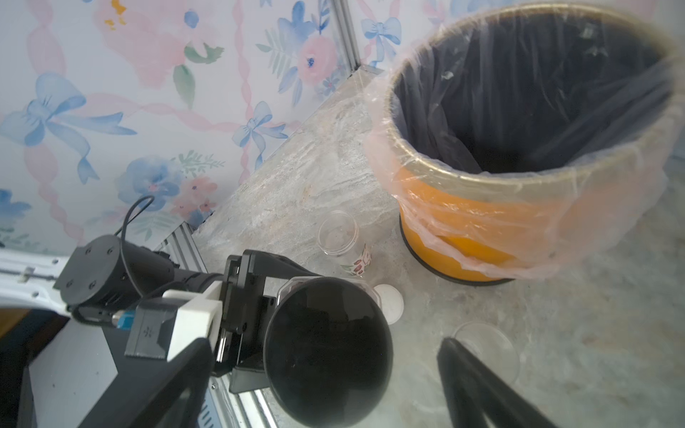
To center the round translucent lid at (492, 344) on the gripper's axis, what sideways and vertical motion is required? Move the gripper 245 mm to the right and 235 mm down.
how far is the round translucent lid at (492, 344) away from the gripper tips Close to 384 mm.
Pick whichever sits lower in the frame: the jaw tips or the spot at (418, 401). In the frame, the spot at (418, 401) appears lower than the jaw tips.
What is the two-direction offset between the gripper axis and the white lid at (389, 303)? The alignment correction needed for the white lid at (389, 303) in gripper coordinates is 107 mm to the right and 236 mm down.
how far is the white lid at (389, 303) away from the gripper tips Close to 363 mm.
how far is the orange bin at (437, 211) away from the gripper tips Close to 189 mm.
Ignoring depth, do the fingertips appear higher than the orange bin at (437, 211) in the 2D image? No.
